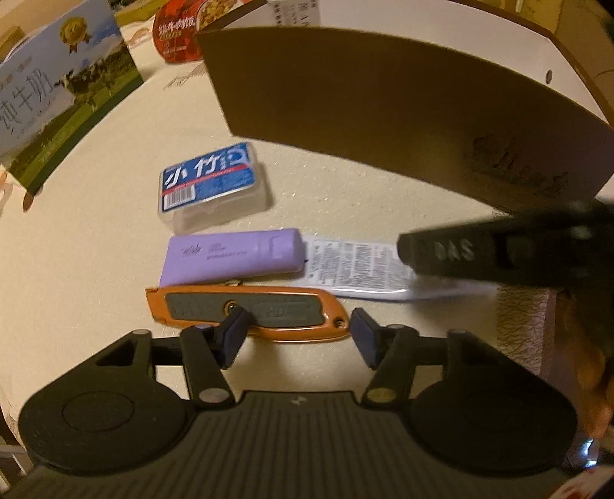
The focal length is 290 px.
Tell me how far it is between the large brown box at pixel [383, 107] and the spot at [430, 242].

0.115 m.

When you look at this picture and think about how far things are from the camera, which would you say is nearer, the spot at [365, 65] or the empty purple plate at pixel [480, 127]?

Empty purple plate not found.

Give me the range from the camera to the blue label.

0.203 m.

